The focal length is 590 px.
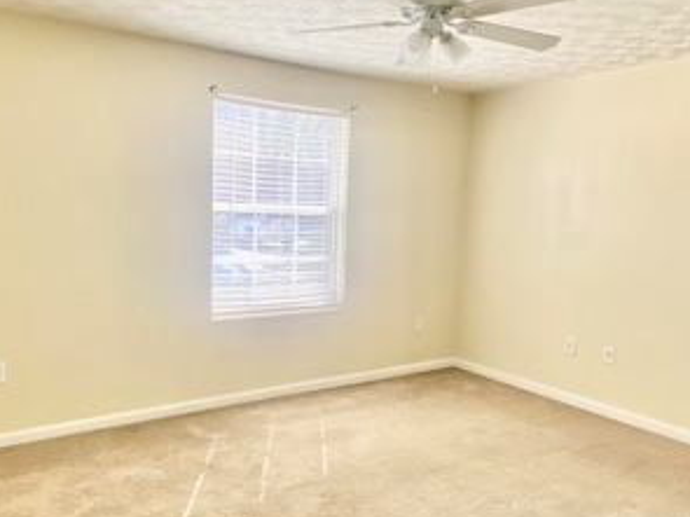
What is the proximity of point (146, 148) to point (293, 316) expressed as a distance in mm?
1511

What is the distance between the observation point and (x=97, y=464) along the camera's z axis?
115 inches

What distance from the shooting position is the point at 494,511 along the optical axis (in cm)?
269

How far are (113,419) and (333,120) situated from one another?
8.07ft

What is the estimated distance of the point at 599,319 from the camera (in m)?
4.11

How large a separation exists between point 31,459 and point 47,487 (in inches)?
14.3

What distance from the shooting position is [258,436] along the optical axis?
341cm

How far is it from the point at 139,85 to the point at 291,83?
3.41 feet

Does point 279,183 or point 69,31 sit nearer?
point 69,31

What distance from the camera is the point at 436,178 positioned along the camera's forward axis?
481cm

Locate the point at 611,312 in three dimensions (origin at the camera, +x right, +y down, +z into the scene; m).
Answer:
(1.76, 0.37, 4.05)

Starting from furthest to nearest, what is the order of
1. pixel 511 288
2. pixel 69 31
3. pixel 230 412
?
pixel 511 288 > pixel 230 412 > pixel 69 31

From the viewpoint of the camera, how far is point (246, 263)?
12.9 ft

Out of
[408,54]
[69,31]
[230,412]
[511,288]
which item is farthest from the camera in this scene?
[511,288]

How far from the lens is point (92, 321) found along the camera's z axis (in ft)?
10.9

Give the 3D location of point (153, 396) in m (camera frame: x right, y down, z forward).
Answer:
(-1.19, 0.85, 3.59)

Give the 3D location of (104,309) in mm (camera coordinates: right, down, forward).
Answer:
(-1404, 303, 3366)

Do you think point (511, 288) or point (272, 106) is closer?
point (272, 106)

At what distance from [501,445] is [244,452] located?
1.47m

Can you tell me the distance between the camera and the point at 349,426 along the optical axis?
143 inches

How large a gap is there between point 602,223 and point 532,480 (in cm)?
190

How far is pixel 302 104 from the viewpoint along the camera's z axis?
160 inches
